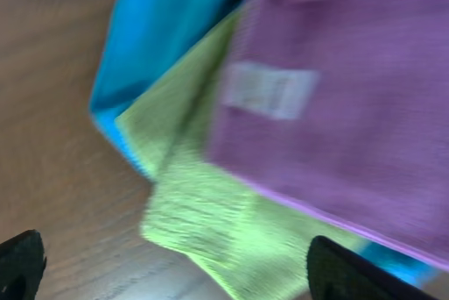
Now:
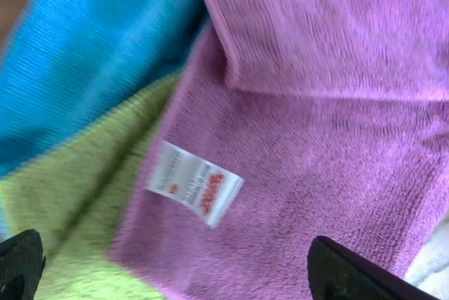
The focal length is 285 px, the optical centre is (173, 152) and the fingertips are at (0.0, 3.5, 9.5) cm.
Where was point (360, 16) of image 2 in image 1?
out of view
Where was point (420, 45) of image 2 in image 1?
out of view
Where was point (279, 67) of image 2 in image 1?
out of view
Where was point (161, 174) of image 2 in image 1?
[236, 91]
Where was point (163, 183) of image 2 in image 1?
[239, 99]
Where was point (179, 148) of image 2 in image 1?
[252, 66]
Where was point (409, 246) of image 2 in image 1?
out of view
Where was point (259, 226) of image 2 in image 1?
[343, 126]
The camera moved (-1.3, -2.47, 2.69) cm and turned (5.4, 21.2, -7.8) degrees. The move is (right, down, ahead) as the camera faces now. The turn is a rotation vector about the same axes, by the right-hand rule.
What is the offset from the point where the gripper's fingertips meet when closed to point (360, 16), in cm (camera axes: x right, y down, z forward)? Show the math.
Match in image 1: out of view, so can't triangulate
Depth by eye ~ 14.2 cm
Right of the camera = (x - centre x) * depth / focal length = (360 - 173) * 14.2 / 285 = 9.3 cm
Down from the camera = (y - centre y) * depth / focal length = (16 - 152) * 14.2 / 285 = -6.8 cm
Offset = (right, down, depth) - fingertips = (9.3, -6.8, 14.2) - (0.0, 3.5, 9.5) = (9.3, -10.3, 4.7) cm
Would the fingertips close on that exact spot? no
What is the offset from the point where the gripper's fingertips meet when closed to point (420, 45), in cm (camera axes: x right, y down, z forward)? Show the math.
Match in image 1: out of view, so can't triangulate
Depth by eye ~ 14.9 cm
Right of the camera ~ 13.1 cm
Down from the camera ~ -5.7 cm
Offset = (right, down, depth) - fingertips = (13.1, -5.7, 14.9) - (0.0, 3.5, 9.5) = (13.1, -9.2, 5.4) cm
Would the fingertips close on that exact spot? no
